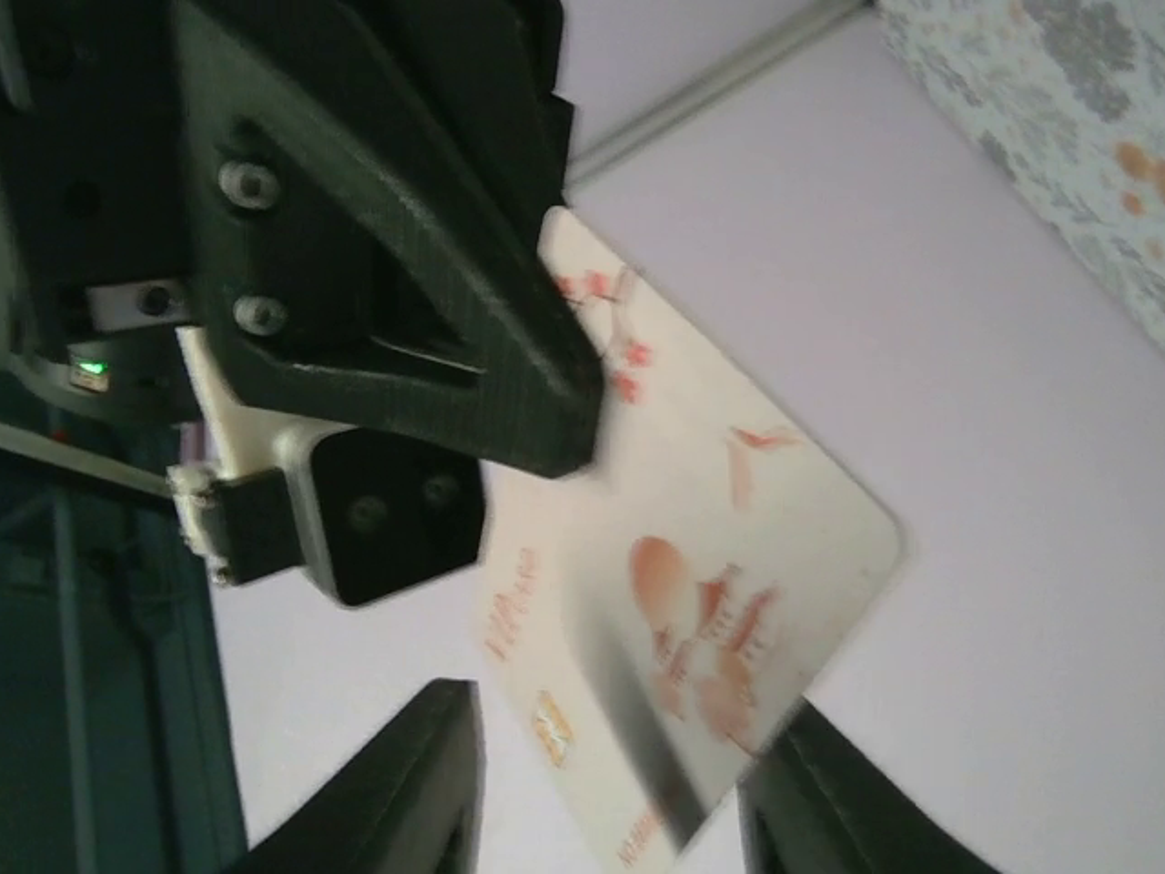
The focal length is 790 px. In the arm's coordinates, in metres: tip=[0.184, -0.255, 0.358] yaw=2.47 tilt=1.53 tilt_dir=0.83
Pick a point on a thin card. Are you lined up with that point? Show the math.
Thin card: at (688, 569)
Where the gripper would land if lowered straight down: (640, 706)
Offset right in the image ≈ -0.016 m (measured parallel to the ground, though from here the point appears right of the landing spot)
Offset up in the image ≈ 0.004 m
Image right, in the arm's axes = (cos(yaw), sin(yaw)) = (cos(2.47), sin(2.47)) = (-0.783, 0.622)
Image up, in the arm's axes = (-sin(yaw), cos(yaw)) = (-0.622, -0.783)
Move = offset right · image right + offset up · image up = -0.016 · (-0.783, 0.622) + 0.004 · (-0.622, -0.783) = (0.010, -0.013) m
New position = tip + move = (0.184, -0.255) + (0.010, -0.013) = (0.194, -0.268) m
Length of the move = √(0.010² + (-0.013)²) = 0.016 m
Lined up (within 0.02 m)? 0.016 < 0.02, so yes
